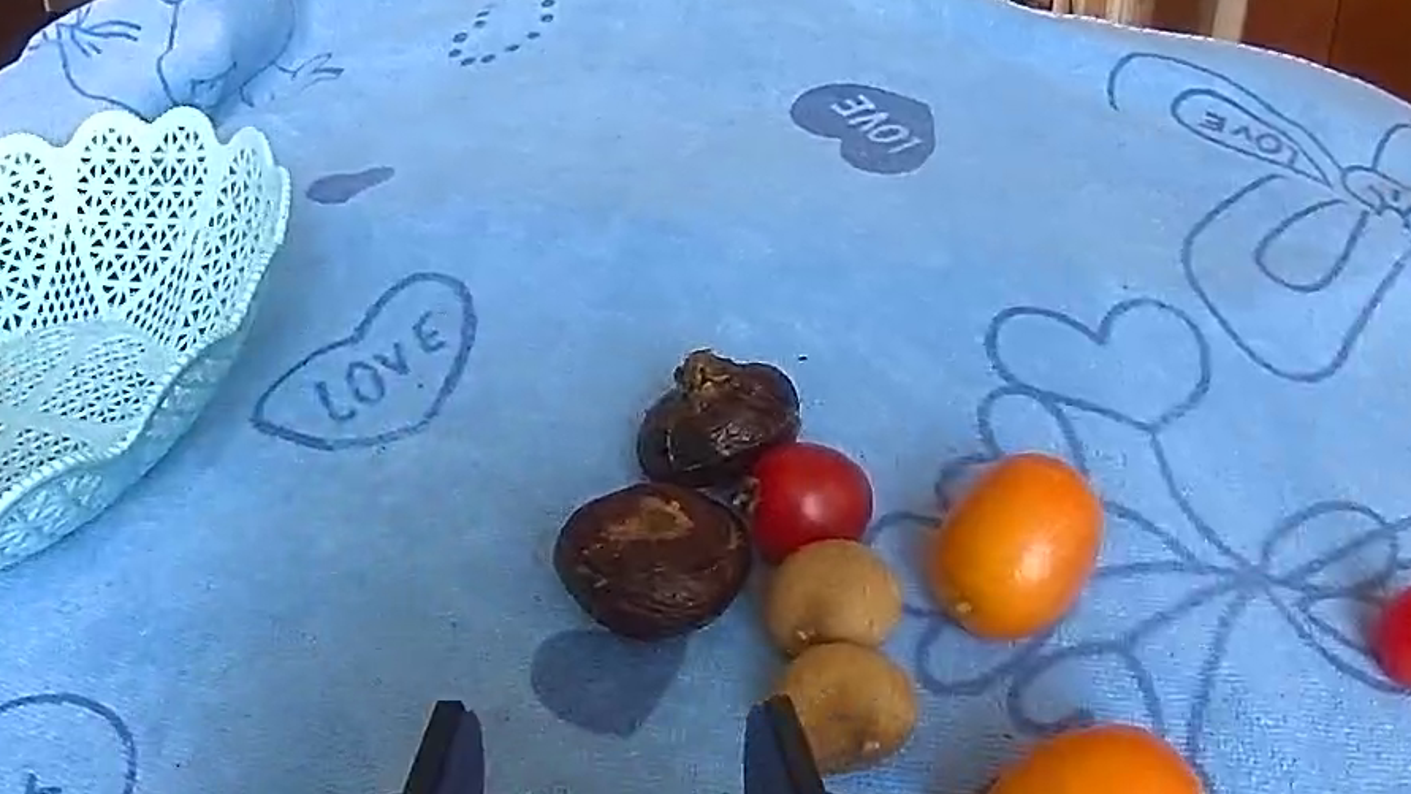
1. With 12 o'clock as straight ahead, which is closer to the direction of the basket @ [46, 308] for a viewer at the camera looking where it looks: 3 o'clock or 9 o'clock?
9 o'clock
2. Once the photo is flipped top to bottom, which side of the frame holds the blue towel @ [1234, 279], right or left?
right
